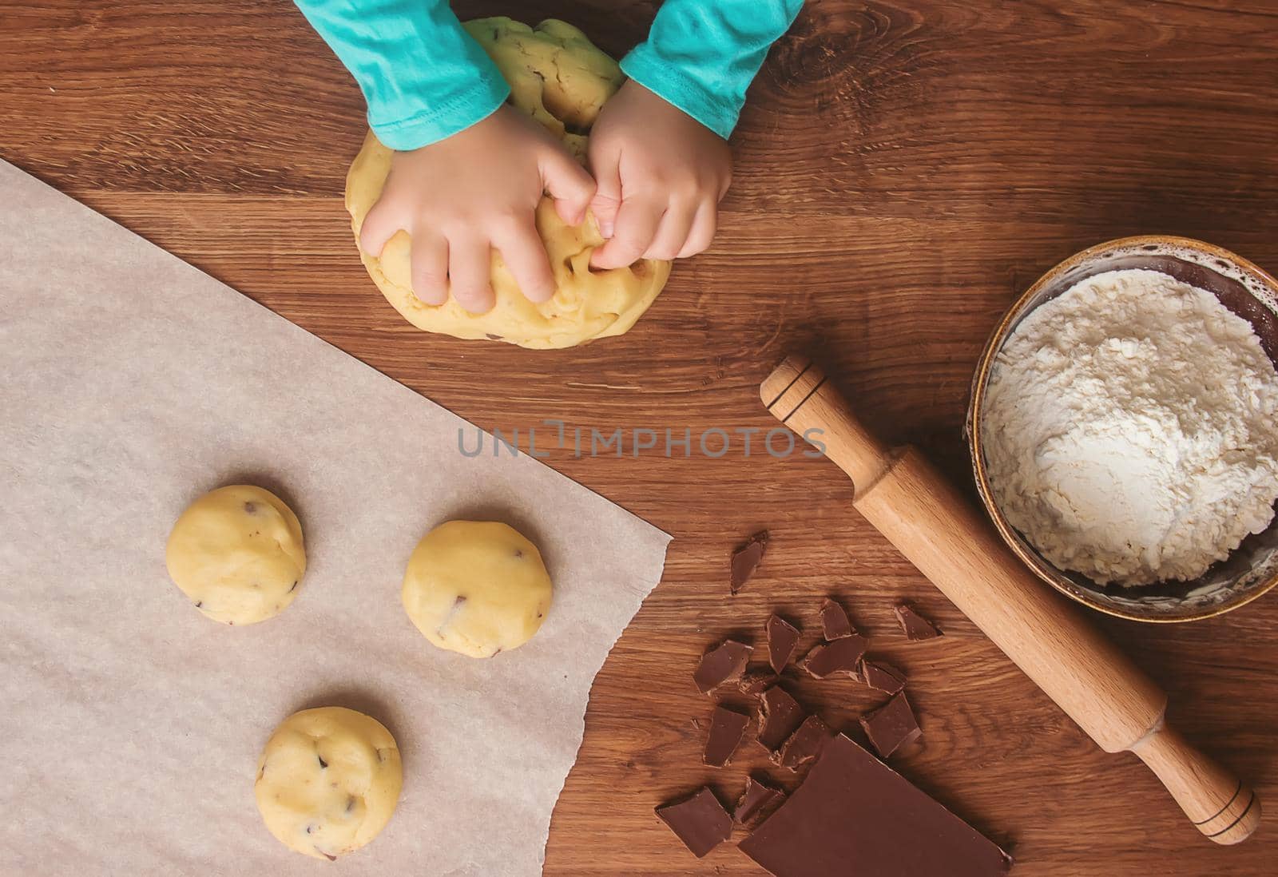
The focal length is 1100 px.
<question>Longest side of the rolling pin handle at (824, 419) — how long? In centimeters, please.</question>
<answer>I'd put the rolling pin handle at (824, 419) at 6.2 centimeters.</answer>
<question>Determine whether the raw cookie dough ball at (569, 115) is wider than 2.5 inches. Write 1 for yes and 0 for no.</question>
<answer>1</answer>
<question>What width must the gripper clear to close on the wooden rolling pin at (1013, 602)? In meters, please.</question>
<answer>0.030 meters wide.</answer>
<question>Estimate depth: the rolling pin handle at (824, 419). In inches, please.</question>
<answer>Roughly 17.8 inches.</answer>
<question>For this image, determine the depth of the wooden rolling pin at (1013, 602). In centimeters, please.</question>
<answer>44.8 centimeters from the camera.</answer>
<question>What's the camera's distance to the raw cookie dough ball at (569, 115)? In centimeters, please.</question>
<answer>42.5 centimeters from the camera.</answer>
